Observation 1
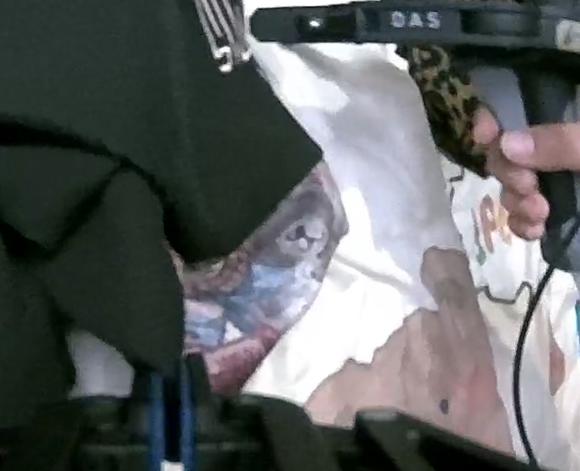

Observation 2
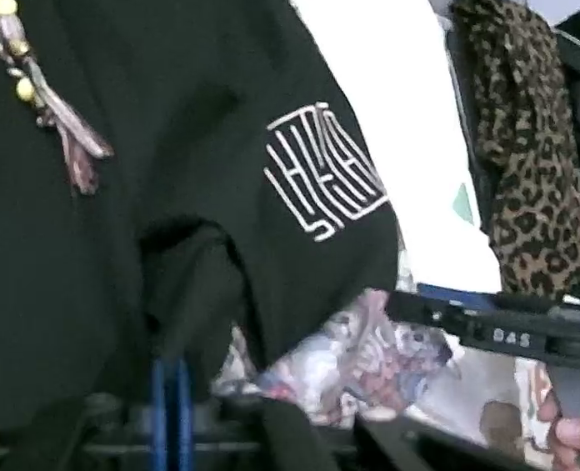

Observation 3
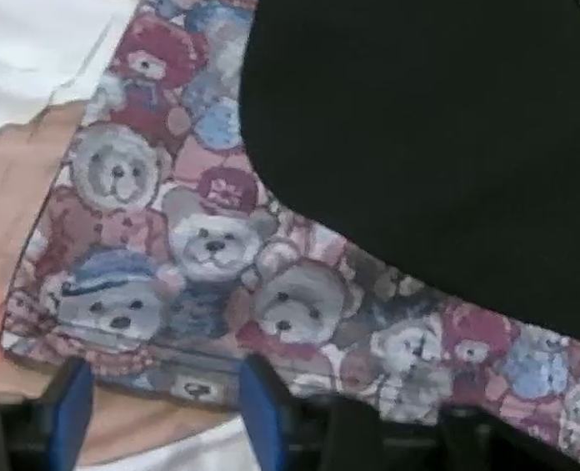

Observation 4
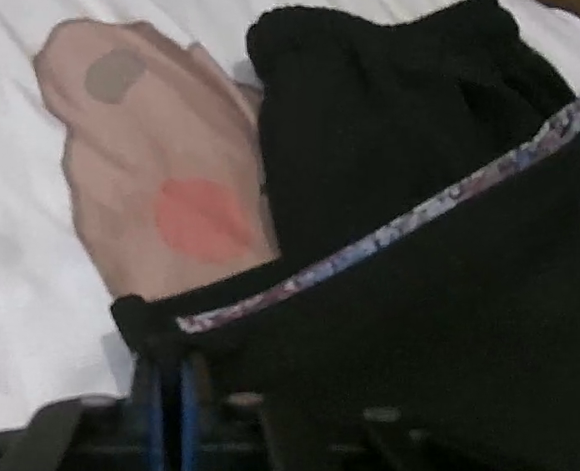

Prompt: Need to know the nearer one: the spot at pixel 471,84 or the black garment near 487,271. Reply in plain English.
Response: That would be the black garment near 487,271.

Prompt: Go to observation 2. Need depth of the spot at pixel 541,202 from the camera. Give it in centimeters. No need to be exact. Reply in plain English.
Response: About 51 cm.

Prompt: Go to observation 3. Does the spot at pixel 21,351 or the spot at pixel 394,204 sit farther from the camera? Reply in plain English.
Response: the spot at pixel 394,204

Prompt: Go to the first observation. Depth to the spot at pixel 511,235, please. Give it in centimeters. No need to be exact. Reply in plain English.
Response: Close to 49 cm.

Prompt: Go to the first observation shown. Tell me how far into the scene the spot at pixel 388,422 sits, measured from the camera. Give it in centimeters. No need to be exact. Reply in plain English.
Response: About 10 cm from the camera.

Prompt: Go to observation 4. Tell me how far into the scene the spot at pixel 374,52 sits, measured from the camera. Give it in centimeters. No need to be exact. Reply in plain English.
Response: The camera is 26 cm from the spot at pixel 374,52.

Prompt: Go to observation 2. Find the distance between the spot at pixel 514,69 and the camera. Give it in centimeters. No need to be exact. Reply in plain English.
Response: Roughly 52 cm.

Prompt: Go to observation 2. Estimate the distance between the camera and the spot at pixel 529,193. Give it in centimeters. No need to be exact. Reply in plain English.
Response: 51 cm or so.

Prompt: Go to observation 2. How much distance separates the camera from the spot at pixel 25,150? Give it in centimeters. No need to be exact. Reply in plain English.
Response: Maybe 24 cm.

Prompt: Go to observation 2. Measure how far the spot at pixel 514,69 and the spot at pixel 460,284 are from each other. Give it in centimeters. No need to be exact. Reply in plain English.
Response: Straight line: 21 cm.

